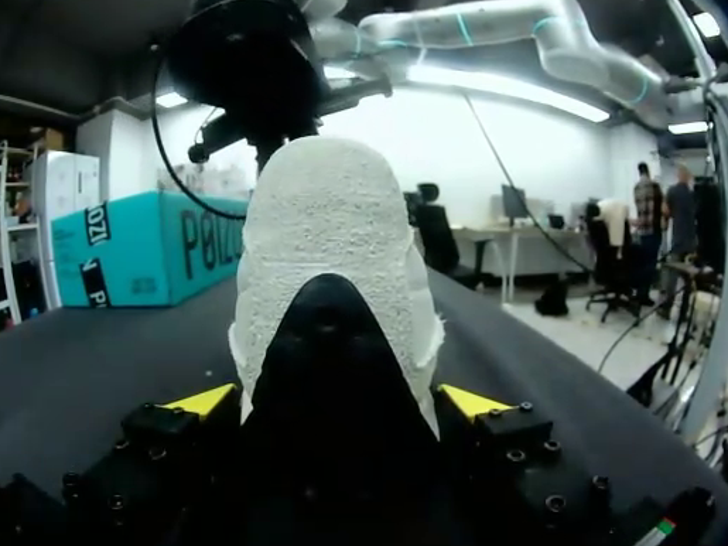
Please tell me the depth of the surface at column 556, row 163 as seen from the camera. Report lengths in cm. I'd estimate 326.5 cm.
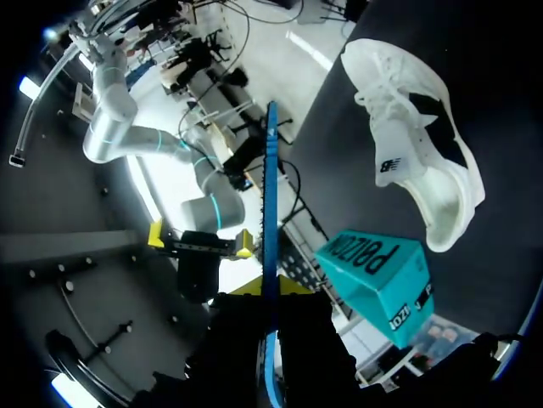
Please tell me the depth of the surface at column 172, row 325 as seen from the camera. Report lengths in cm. I'd estimate 221.6 cm.
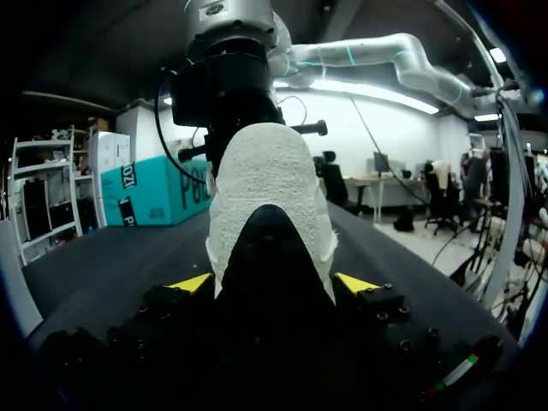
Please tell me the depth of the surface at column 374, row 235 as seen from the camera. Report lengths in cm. I'd estimate 25.1 cm.
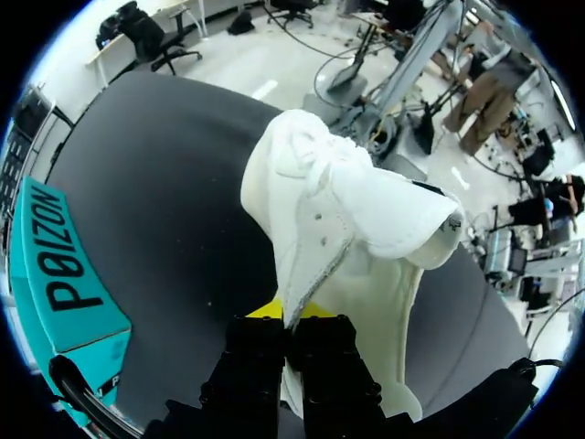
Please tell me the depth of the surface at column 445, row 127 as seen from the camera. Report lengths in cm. I'd estimate 136.6 cm.
